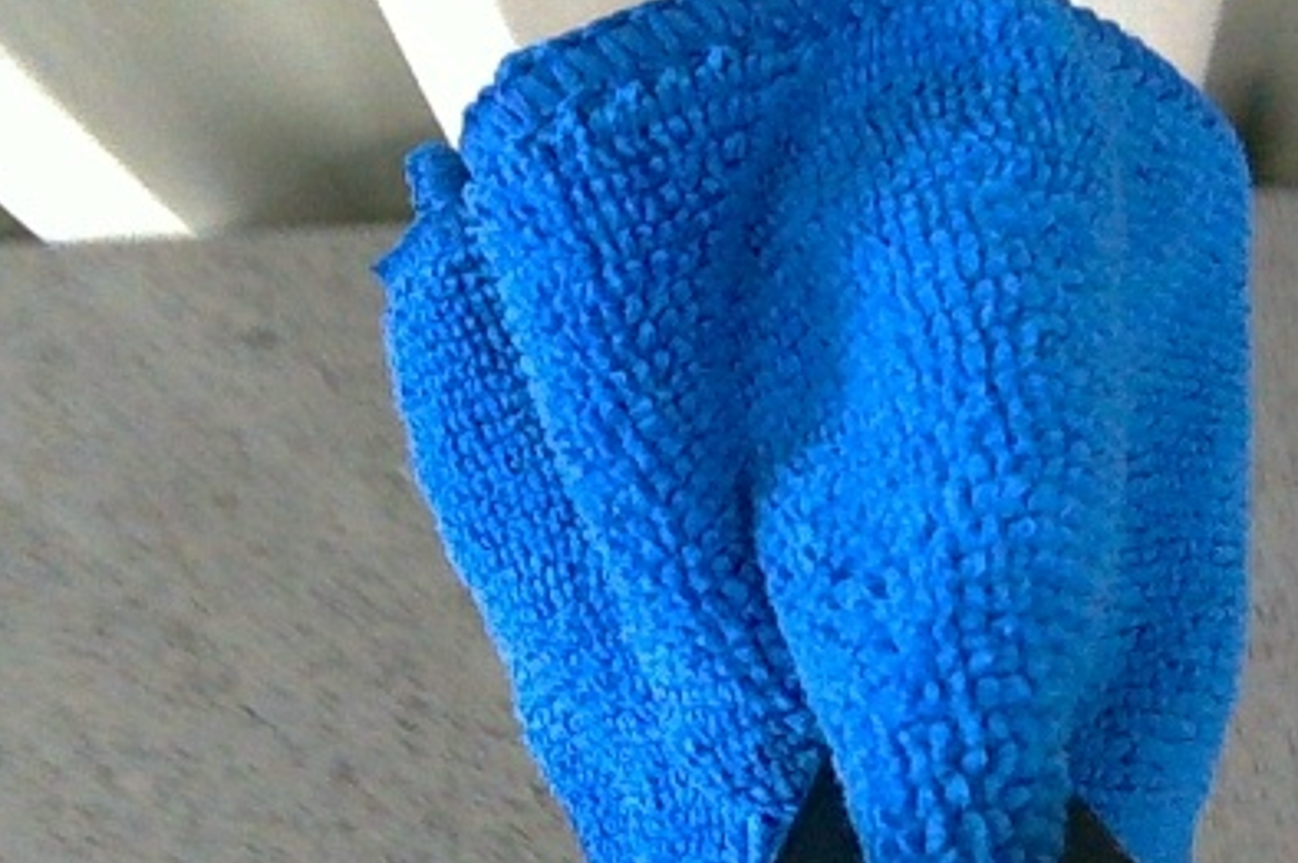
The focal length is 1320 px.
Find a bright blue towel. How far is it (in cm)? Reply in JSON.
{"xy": [818, 284], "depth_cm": 9.2}
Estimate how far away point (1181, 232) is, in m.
0.120
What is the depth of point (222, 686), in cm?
35.6
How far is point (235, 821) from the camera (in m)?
0.339
